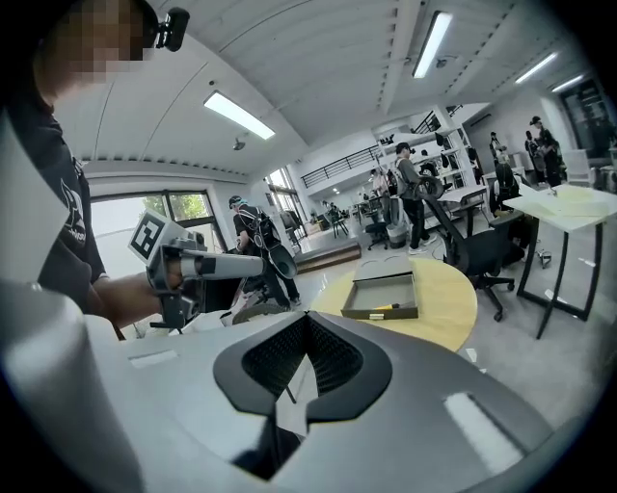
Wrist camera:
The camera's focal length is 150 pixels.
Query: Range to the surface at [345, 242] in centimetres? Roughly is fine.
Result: approx. 359 centimeters
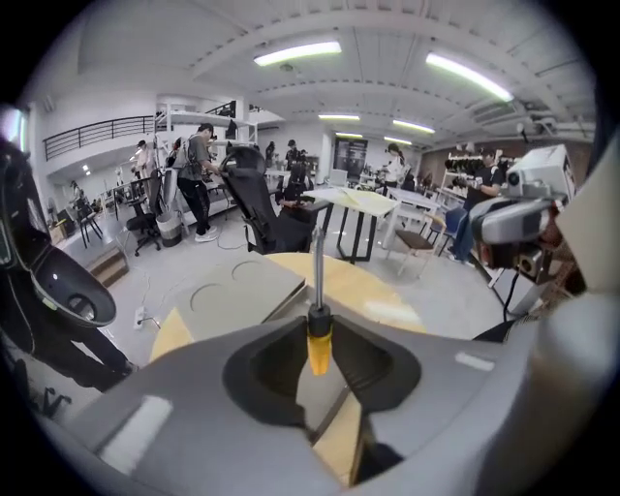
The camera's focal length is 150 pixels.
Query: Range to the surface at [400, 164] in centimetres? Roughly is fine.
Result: approx. 234 centimeters
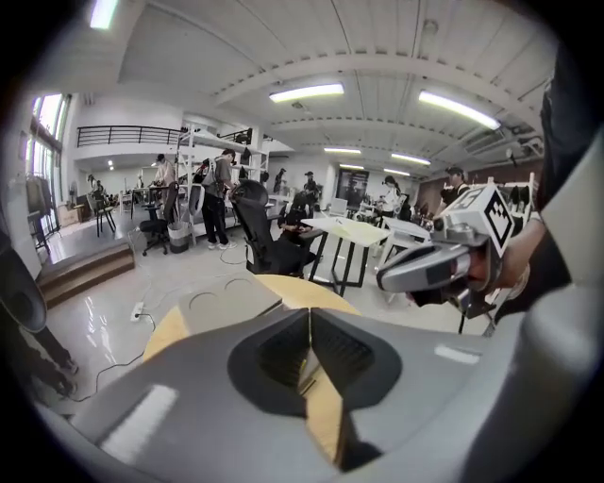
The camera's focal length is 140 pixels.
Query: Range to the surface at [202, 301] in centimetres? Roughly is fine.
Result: approx. 32 centimeters
